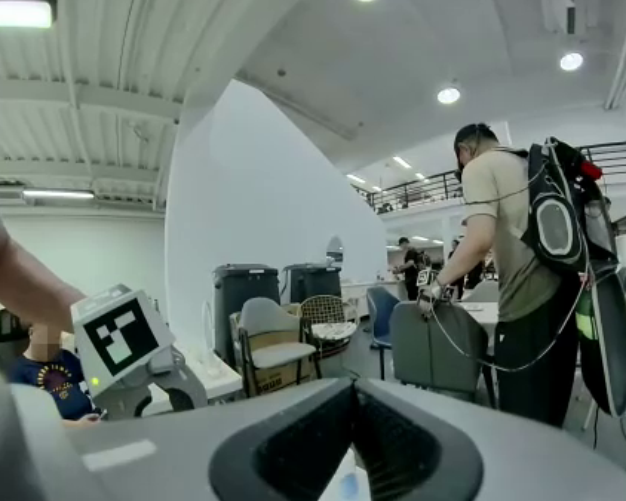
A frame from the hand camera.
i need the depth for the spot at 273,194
Estimated at 292 cm.
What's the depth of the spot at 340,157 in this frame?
Roughly 654 cm from the viewpoint.
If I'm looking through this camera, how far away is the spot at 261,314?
It's about 163 cm away.
